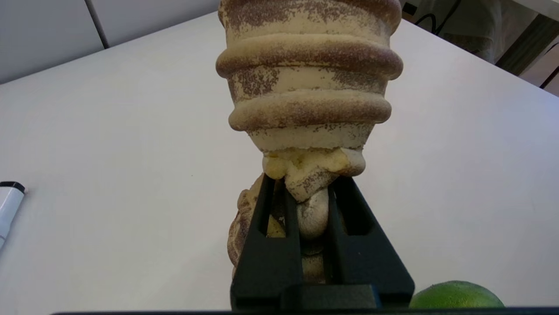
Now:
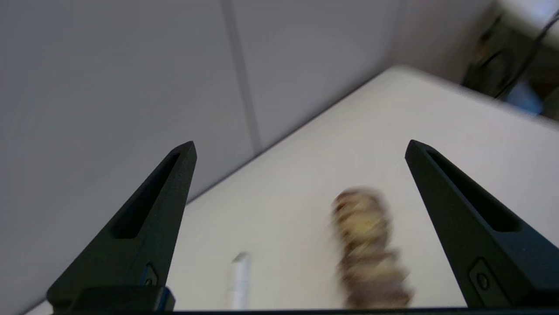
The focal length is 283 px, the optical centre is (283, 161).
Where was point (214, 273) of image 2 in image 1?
out of view
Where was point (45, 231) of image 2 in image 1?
out of view
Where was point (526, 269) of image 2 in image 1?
on the gripper
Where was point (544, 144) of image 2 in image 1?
[469, 72]
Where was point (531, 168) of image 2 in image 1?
[455, 94]
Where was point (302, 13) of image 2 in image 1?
out of view
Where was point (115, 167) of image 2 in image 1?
out of view
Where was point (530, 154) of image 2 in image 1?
[455, 80]
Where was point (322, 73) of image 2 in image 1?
out of view
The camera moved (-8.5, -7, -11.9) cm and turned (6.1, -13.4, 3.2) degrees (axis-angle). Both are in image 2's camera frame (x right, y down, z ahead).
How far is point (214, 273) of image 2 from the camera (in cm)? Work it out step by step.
Same point in image 1: out of view, so can't triangulate
Depth ≈ 34.7 cm
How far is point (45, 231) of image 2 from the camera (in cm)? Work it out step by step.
Same point in image 1: out of view, so can't triangulate
Depth ≈ 29.5 cm
